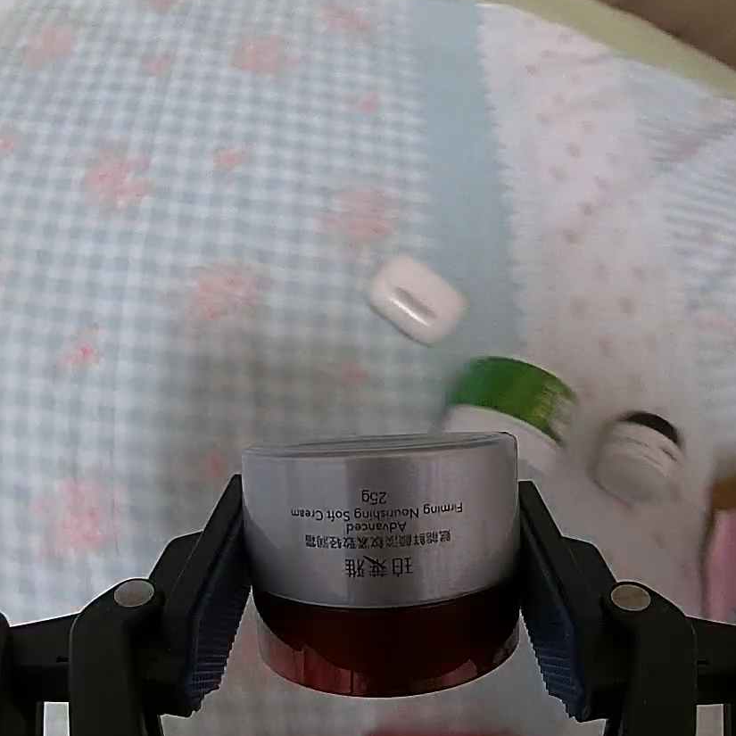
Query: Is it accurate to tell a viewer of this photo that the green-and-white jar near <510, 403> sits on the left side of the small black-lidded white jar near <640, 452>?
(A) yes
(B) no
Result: (A)
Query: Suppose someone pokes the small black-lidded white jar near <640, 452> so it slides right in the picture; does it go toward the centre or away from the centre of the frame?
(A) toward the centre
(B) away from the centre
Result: (B)
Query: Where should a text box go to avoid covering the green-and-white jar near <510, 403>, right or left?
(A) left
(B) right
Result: (A)
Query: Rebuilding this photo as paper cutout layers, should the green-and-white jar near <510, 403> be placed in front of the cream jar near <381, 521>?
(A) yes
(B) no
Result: (B)
